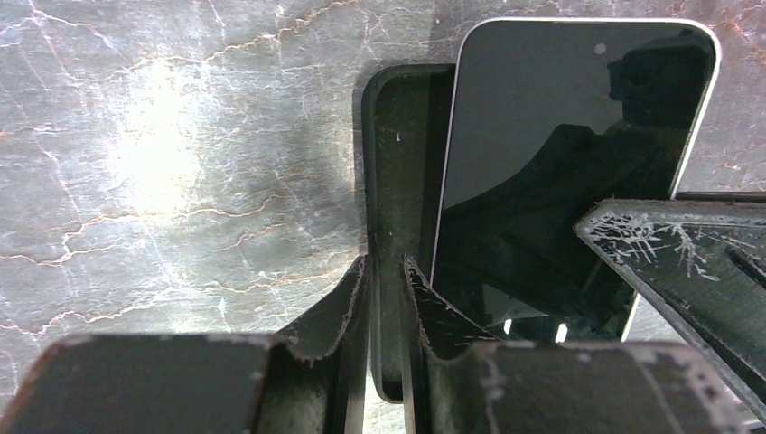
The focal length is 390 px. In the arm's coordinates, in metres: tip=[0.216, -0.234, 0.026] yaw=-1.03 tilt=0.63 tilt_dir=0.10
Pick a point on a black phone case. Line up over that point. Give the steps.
Black phone case: pixel (407, 90)
Going straight down, the gripper lands at: (373, 250)
Error right in the image ≈ 0.013 m
Error up in the image ≈ 0.064 m
Image right, in the arm's axes = (cos(yaw), sin(yaw)) = (cos(-1.03), sin(-1.03)) = (0.515, -0.857)
Image up, in the arm's axes = (-sin(yaw), cos(yaw)) = (0.857, 0.515)
Move = error right × image right + error up × image up = 0.013 × (0.515, -0.857) + 0.064 × (0.857, 0.515) = (0.062, 0.022) m
New position = tip + move = (0.216, -0.234) + (0.062, 0.022) = (0.278, -0.212) m
Distance to move = √(0.062² + 0.022²) = 0.066 m
Lined up already (within 0.02 m)? 0.066 ≥ 0.02, so no
